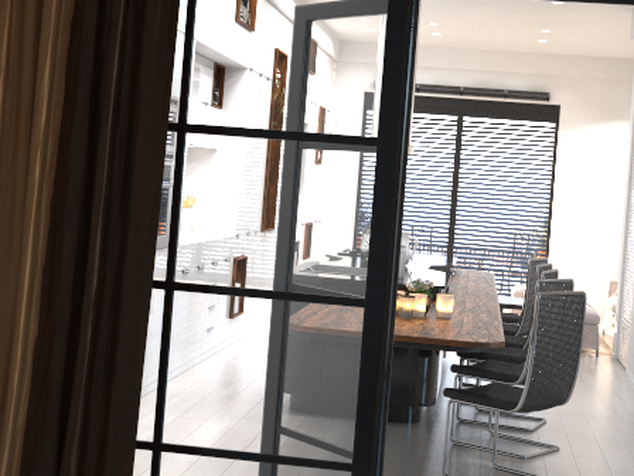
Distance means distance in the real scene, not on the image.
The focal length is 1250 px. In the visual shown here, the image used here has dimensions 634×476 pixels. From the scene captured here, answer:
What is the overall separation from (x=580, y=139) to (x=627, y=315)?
204 inches

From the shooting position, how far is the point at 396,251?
13.0 ft

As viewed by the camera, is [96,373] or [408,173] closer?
[96,373]

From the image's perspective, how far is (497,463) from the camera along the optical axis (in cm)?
697

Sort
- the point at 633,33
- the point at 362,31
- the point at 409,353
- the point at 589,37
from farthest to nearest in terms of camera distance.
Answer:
the point at 589,37
the point at 633,33
the point at 409,353
the point at 362,31

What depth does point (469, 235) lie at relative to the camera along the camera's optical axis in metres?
16.6

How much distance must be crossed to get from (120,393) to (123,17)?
3.63 ft

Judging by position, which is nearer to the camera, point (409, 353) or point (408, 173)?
point (409, 353)

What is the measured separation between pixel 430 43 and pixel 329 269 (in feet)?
40.5

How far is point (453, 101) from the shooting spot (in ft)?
54.2

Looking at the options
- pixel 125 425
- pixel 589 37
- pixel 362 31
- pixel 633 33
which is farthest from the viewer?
pixel 589 37

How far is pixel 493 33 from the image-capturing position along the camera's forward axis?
1453 cm

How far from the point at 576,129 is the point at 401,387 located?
9182mm

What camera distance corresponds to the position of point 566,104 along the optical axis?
1620 cm

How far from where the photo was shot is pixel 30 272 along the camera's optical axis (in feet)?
12.4

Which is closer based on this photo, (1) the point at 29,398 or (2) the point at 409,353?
(1) the point at 29,398

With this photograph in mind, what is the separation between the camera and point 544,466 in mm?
6985

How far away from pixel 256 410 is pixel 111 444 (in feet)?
1.82

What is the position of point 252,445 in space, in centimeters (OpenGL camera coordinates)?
(-21, -66, -407)

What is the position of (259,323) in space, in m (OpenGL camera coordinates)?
(-0.18, -0.27, -4.05)

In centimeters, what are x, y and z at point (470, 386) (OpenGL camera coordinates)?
(117, -113, -965)

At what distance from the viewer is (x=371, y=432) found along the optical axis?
401cm

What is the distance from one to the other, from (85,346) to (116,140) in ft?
2.02
